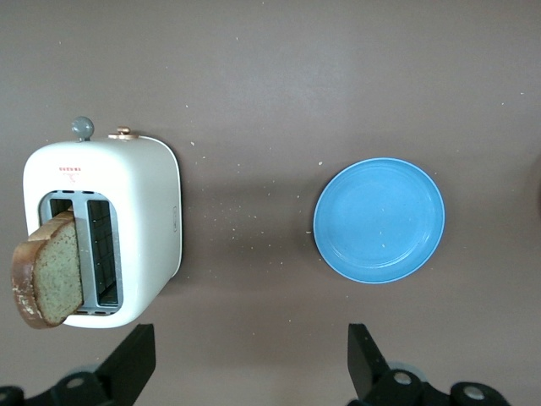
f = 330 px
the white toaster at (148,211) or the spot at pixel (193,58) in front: The white toaster at (148,211)
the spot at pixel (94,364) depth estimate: 0.595 meters
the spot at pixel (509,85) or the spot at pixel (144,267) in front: The spot at pixel (144,267)
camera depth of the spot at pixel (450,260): 0.533 meters
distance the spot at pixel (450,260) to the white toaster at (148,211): 0.470 meters
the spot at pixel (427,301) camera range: 0.551 meters
